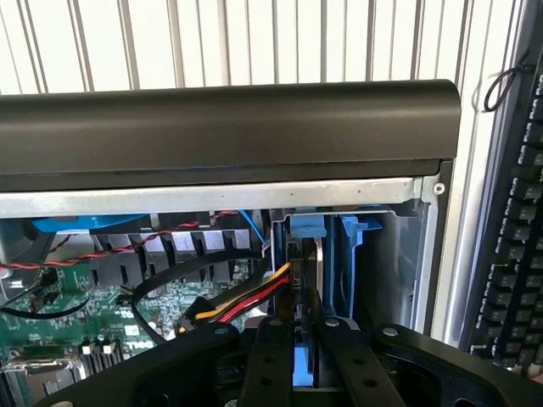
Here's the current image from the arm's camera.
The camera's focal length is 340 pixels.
| the blue plastic bay bracket near <306, 226> length estimate | 1.5 cm |
| the blue plastic bay bracket near <306, 226> grasp width | 1.0 cm |
